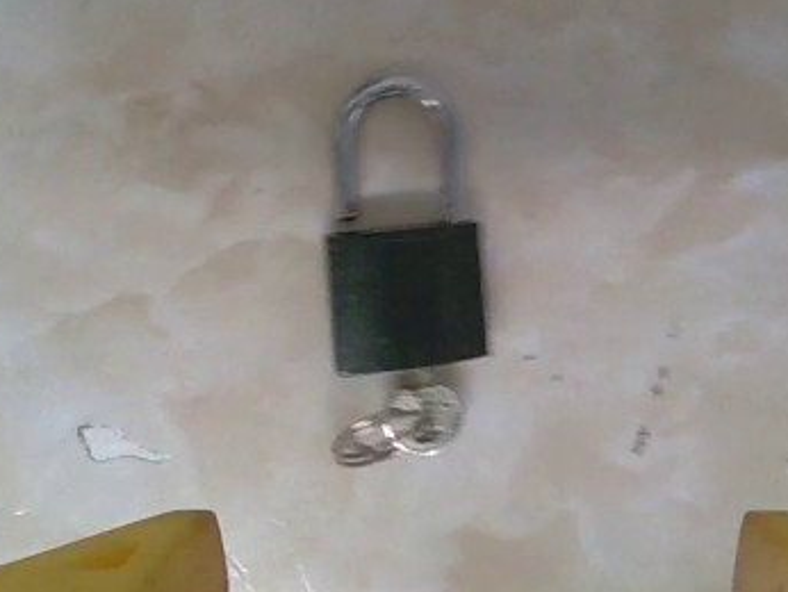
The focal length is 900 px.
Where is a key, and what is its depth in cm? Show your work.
Position in the image: (397, 422)
Endpoints: (362, 466), (452, 386)
Span in pixels = √((452 − 362)² + (466 − 386)²) = 120 px
Real span ≈ 2.6 cm
Distance from the camera = focal length × real span / span in pixels = 900 × 2.6 / 120 = 19.5 cm
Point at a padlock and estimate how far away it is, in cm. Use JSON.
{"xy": [406, 278], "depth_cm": 18.0}
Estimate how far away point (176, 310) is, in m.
0.181
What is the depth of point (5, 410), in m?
0.175
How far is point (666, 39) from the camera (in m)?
0.200
